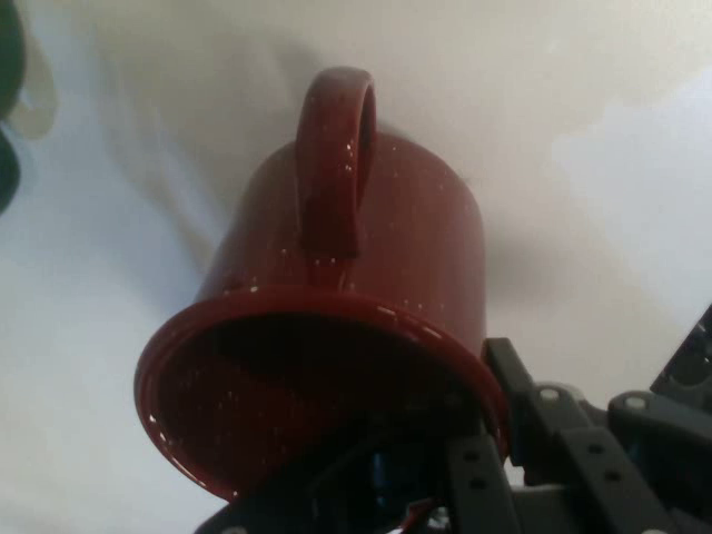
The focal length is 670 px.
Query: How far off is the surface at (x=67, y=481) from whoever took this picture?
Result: 13.1 inches
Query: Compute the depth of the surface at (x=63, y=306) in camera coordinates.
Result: 11.4 inches
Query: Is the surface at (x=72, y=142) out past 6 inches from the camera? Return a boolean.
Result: true
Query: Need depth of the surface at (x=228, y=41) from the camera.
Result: 9.2 inches
